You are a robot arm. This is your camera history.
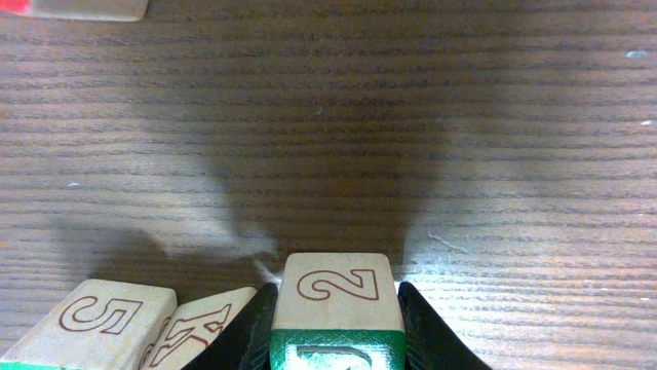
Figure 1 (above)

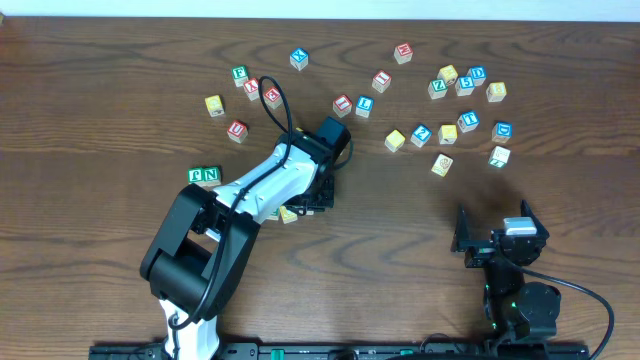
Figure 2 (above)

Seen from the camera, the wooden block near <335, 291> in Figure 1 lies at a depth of 84 millimetres.
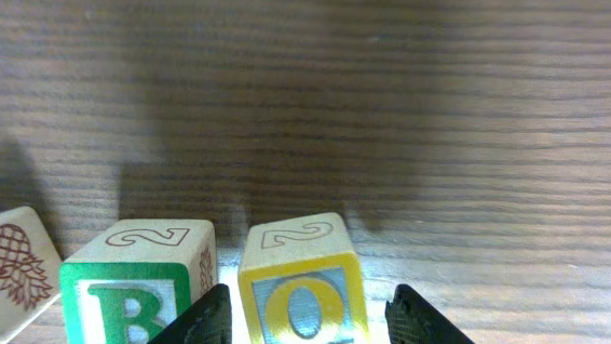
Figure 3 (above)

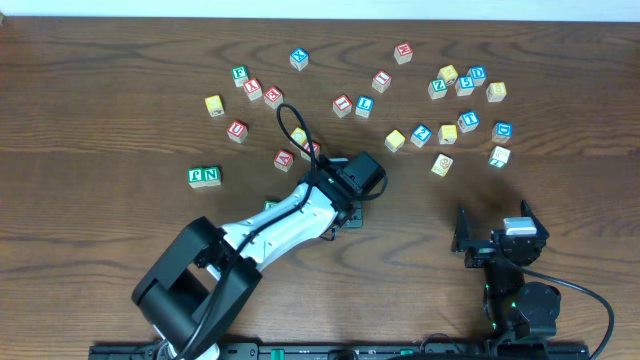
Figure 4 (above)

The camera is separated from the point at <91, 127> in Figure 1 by 87 millimetres.
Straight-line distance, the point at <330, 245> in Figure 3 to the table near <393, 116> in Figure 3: 45 millimetres.
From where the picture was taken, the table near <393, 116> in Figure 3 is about 107 millimetres away.
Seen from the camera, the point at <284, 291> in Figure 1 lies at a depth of 84 millimetres.
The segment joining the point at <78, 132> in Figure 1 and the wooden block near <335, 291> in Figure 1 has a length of 79 millimetres.
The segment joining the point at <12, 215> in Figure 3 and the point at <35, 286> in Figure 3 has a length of 21 millimetres.
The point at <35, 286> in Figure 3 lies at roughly 98 millimetres from the camera.
